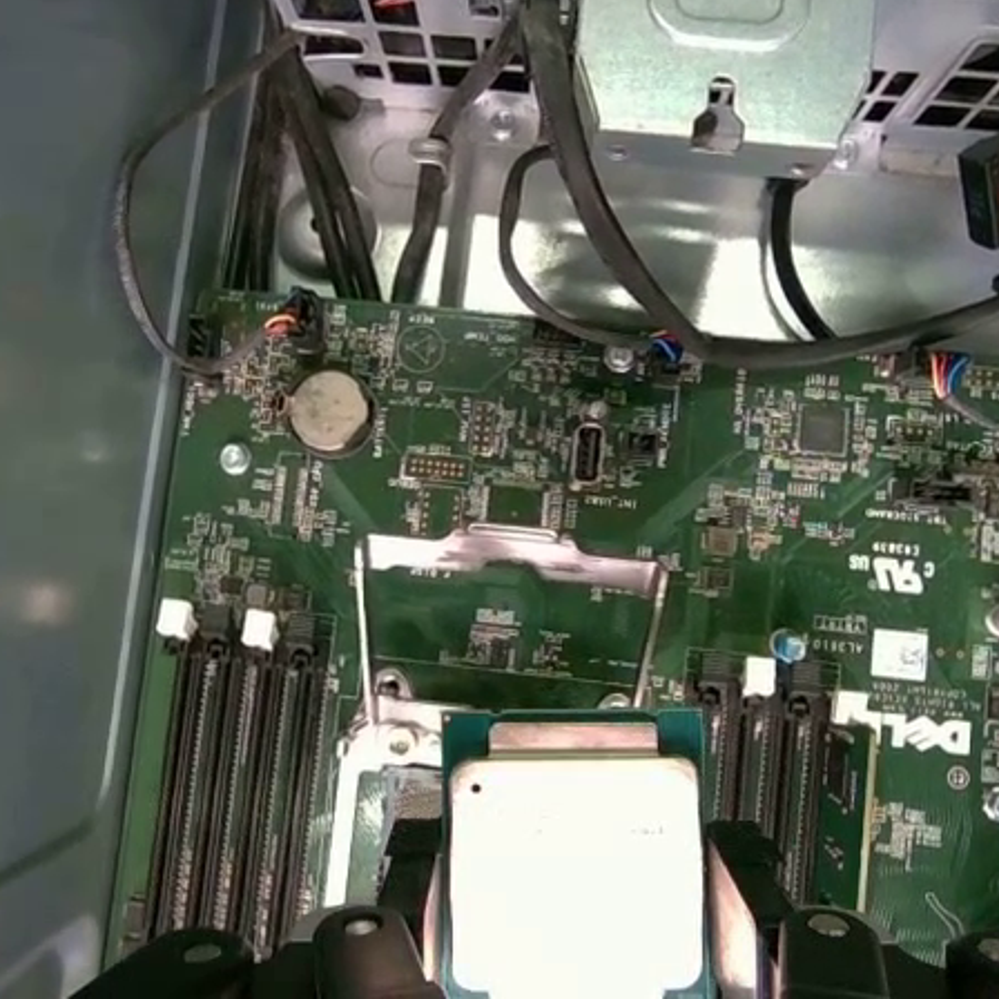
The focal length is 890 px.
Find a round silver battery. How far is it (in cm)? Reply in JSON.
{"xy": [324, 406], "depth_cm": 21.9}
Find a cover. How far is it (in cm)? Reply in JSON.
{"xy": [551, 556], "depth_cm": 21.7}
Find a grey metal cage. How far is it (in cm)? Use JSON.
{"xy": [719, 43], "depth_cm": 14.4}
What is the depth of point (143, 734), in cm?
21.7
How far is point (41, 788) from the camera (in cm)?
18.5
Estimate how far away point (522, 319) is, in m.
0.225
